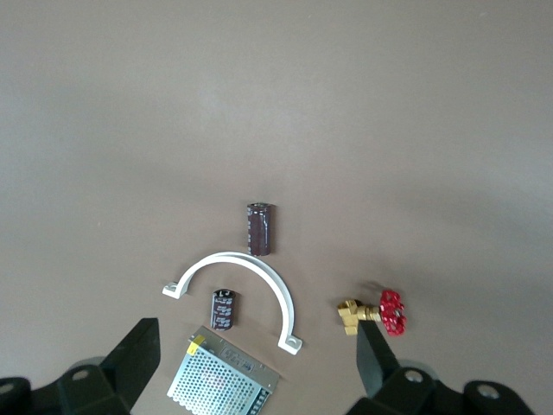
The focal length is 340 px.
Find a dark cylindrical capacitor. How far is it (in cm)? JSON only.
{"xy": [257, 211], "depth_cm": 40.0}
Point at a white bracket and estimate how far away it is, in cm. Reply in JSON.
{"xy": [175, 290], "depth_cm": 45.8}
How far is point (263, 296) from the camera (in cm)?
44.5
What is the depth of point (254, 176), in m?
0.420
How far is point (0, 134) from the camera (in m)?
0.506
